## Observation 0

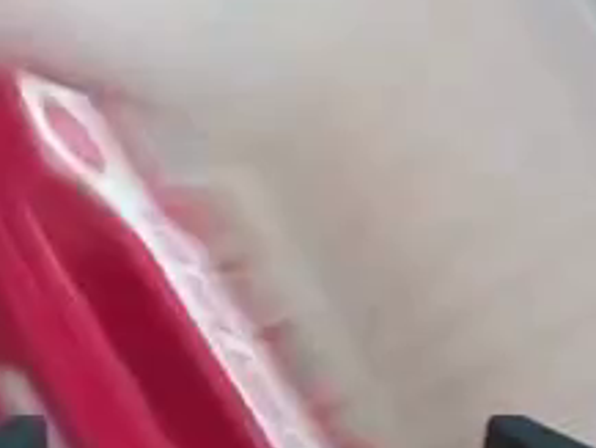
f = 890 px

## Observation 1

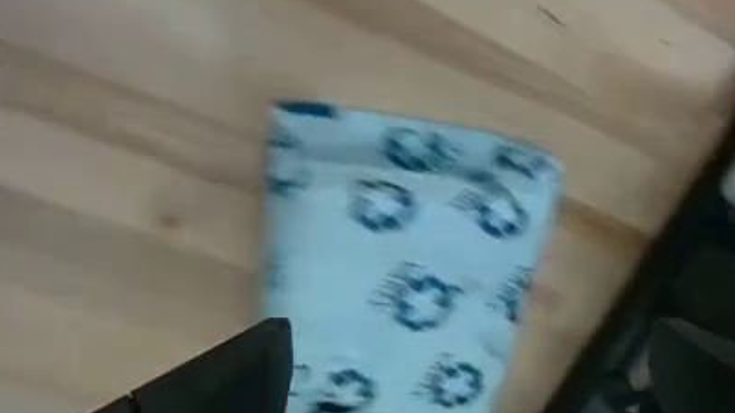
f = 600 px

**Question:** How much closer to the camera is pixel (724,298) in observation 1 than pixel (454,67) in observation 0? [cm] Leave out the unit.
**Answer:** 14.5

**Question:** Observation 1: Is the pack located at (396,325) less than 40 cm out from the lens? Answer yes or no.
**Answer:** Yes

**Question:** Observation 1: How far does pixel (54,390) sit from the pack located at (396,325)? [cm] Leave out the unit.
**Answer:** 16.9

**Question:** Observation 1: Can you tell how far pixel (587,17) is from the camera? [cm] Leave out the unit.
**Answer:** 24.0

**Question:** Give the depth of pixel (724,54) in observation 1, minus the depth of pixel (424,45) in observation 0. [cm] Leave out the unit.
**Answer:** -12.6

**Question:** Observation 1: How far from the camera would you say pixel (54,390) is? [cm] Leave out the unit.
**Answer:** 28.5

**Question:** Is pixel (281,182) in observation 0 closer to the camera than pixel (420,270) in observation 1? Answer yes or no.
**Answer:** No

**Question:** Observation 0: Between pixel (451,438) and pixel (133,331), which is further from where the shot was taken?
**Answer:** pixel (451,438)

